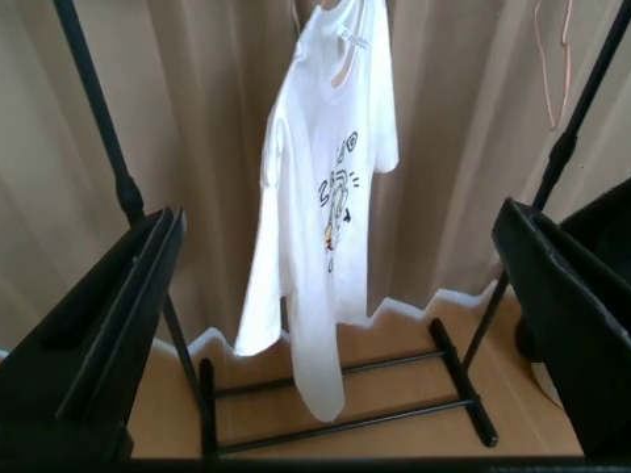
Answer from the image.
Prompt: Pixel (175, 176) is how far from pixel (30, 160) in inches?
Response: Best guess: 11.3 inches.

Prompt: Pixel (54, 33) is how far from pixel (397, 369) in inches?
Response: Best guess: 46.4 inches.

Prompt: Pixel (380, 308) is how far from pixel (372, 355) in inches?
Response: Best guess: 7.4 inches.

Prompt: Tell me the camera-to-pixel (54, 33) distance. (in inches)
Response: Roughly 27.8 inches.

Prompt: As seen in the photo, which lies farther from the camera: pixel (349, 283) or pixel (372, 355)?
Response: That's pixel (372, 355).

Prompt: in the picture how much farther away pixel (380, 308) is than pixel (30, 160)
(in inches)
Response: By about 23.7 inches.

